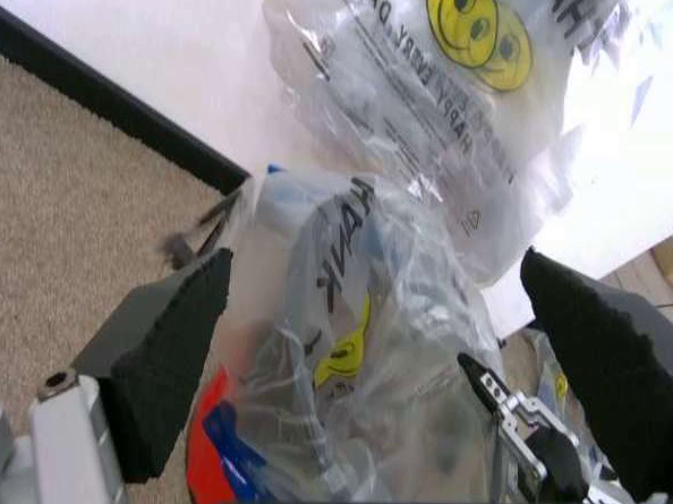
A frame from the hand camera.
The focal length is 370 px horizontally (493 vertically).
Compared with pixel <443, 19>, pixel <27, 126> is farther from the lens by three inches.
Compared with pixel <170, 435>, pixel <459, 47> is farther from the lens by twelve inches.
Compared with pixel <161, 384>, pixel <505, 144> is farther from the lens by thirteen inches.
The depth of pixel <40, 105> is eighteen inches.
